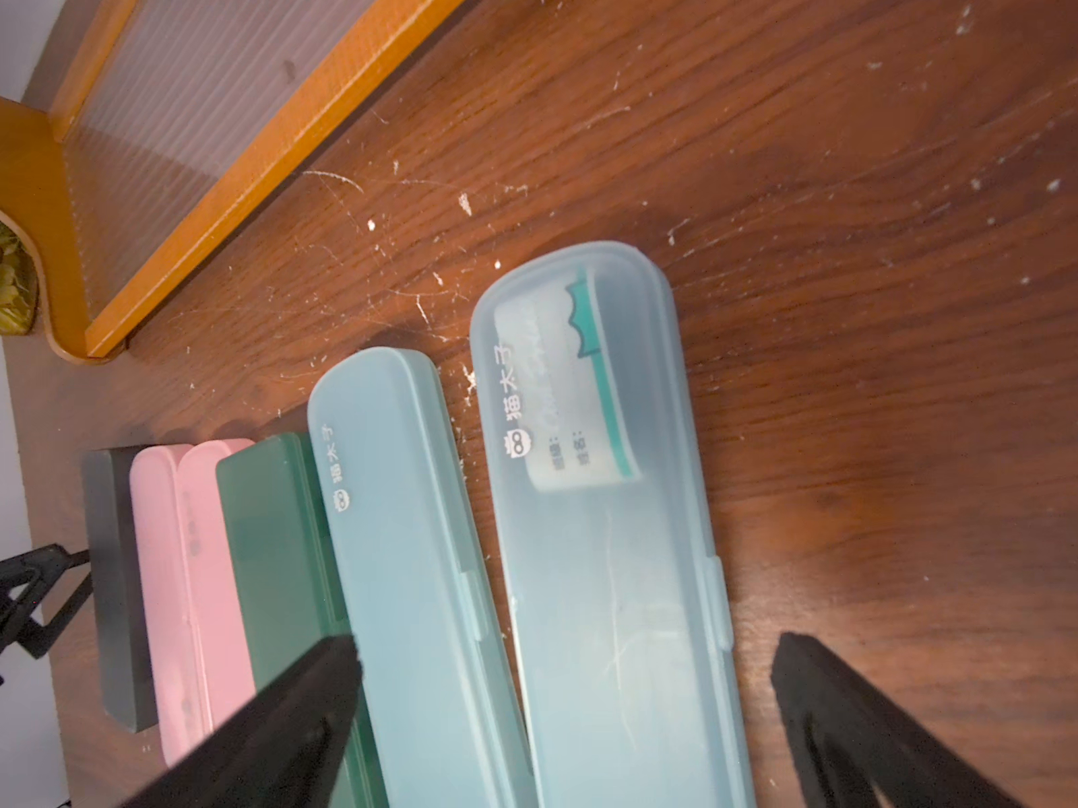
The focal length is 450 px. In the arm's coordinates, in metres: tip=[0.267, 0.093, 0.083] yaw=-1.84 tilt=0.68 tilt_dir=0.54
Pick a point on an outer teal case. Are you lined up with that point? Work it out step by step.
Outer teal case: at (609, 524)
Where the gripper would land, going straight down: (636, 576)
Offset right in the image ≈ -0.009 m
Offset up in the image ≈ 0.014 m
Image right, in the arm's axes = (cos(yaw), sin(yaw)) = (cos(-1.84), sin(-1.84)) = (-0.266, -0.964)
Image up, in the arm's axes = (-sin(yaw), cos(yaw)) = (0.964, -0.266)
Move = offset right * image right + offset up * image up = -0.009 * (-0.266, -0.964) + 0.014 * (0.964, -0.266) = (0.016, 0.005) m
Target = tip + move = (0.267, 0.093) + (0.016, 0.005) = (0.283, 0.098) m
Distance to move = sqrt(0.016^2 + 0.005^2) = 0.017 m
Lined up (within 0.02 m)? 0.017 < 0.02, so yes
